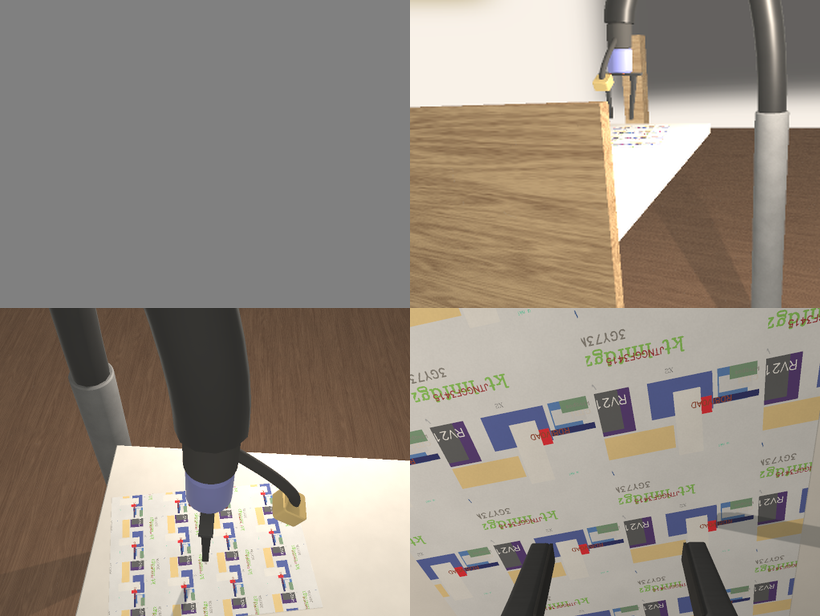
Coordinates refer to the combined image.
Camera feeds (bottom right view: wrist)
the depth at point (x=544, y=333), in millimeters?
122 mm
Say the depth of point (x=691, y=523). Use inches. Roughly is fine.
7 in
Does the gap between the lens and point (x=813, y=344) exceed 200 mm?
Nope
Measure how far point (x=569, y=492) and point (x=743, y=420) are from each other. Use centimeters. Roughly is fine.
9 cm
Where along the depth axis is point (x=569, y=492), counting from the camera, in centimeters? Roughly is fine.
16 cm
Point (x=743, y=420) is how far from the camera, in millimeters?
146 mm
